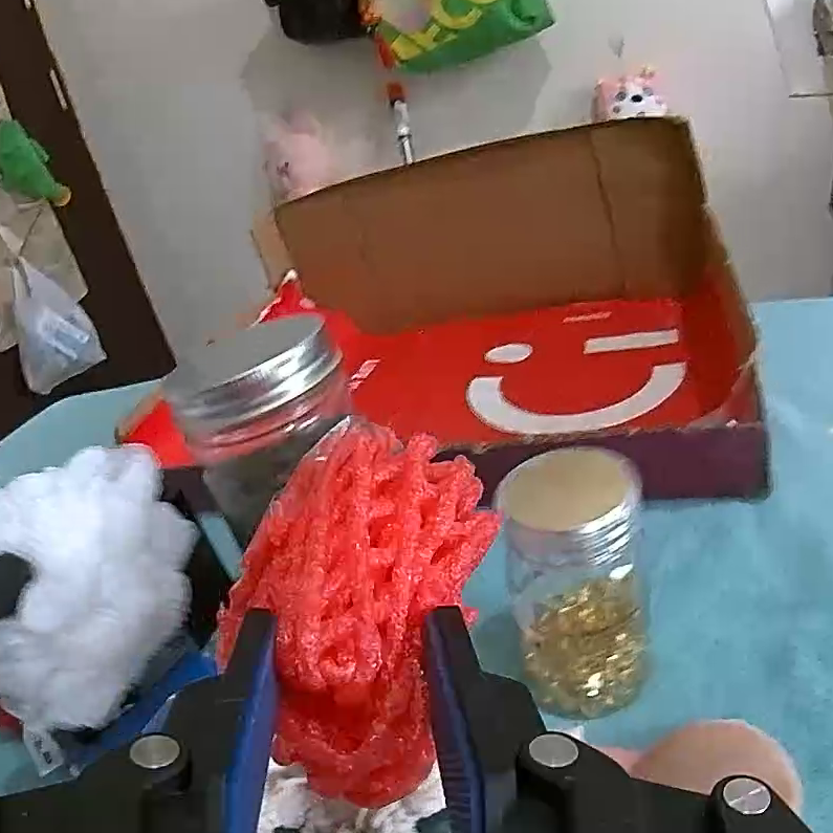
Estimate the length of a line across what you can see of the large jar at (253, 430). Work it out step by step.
True size: about 5.3 cm
Endpoints: (195, 459), (347, 386)
Apparent size = sqrt((347 - 195)^2 + (459 - 386)^2) = 169 px
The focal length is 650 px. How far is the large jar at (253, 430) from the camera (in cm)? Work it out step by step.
Distance from the camera = focal length * true size / apparent size = 650 * 5.3 / 169 = 20.4 cm
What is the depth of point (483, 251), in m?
0.49
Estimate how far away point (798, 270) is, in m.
1.08
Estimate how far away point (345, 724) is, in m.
0.11
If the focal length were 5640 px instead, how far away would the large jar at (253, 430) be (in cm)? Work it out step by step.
Distance from the camera = focal length * true size / apparent size = 5640 * 5.3 / 169 = 176.9 cm
